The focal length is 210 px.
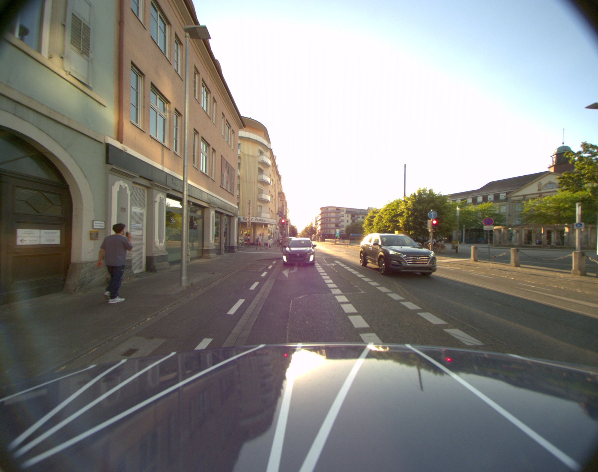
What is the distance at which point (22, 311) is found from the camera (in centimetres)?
407

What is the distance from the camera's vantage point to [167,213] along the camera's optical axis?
8.87 m

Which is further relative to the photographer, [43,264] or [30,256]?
[43,264]

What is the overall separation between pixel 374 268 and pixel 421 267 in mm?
3152

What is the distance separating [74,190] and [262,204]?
3141 cm

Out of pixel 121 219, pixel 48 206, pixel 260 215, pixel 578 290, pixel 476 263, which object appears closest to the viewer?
pixel 48 206

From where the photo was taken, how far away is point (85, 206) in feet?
16.9

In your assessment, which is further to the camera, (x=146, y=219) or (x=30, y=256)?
(x=146, y=219)

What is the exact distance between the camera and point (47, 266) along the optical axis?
4.64m

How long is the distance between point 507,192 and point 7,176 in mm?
113933

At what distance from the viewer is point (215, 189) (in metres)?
13.2

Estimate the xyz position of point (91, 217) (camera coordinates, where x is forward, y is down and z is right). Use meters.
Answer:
(5.33, -0.53, -5.29)

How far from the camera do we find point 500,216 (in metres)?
66.8

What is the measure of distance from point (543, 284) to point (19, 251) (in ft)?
51.8

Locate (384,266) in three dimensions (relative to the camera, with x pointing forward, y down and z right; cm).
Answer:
(800, 108, 323)

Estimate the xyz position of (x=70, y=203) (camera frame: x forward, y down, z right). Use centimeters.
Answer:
(497, -83, -543)

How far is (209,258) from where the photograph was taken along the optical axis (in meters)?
12.2

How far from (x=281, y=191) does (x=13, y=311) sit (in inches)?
2082

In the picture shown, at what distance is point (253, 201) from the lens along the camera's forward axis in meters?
34.0

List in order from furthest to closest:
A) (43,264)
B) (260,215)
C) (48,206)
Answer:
(260,215), (48,206), (43,264)

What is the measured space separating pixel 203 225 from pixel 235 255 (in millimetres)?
4291

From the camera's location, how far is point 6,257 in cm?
398

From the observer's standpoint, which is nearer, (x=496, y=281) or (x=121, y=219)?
(x=121, y=219)
